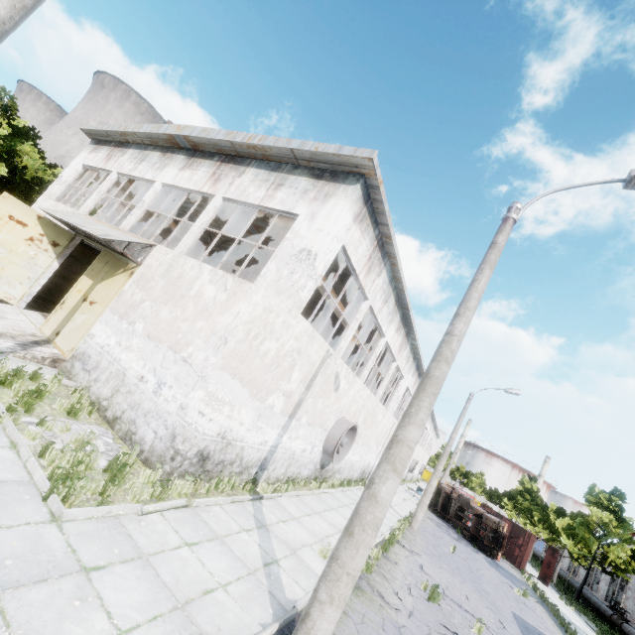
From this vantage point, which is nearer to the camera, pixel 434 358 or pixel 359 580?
pixel 434 358

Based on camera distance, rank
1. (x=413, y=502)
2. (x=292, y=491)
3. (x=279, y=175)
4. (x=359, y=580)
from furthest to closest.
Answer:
(x=413, y=502) > (x=292, y=491) > (x=279, y=175) > (x=359, y=580)

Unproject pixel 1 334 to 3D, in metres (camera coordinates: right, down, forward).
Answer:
(-10.32, 0.57, 10.37)

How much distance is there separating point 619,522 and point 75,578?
123 feet

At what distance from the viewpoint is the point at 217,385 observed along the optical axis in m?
8.11

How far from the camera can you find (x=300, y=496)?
489 inches

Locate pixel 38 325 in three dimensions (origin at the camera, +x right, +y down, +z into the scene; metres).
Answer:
(-11.15, 0.34, 12.68)

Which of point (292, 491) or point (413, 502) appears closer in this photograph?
point (292, 491)

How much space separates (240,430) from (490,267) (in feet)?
24.5

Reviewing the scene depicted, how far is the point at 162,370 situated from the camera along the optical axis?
29.5 feet

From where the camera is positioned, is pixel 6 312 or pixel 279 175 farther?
pixel 6 312

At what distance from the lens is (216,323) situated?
29.7 feet

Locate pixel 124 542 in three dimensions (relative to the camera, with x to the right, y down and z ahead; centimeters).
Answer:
(-313, 364, 515)

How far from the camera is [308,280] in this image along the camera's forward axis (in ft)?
29.9

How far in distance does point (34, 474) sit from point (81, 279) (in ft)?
31.2

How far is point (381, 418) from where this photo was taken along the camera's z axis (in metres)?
21.8

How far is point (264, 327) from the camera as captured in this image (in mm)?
8383

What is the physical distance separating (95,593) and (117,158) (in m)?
18.7

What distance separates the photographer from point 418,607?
8992 millimetres

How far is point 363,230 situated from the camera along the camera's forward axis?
35.1 ft

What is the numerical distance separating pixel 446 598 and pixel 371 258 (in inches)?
476

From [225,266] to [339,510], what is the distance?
2284cm

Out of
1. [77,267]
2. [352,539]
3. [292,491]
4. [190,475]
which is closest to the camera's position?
[352,539]
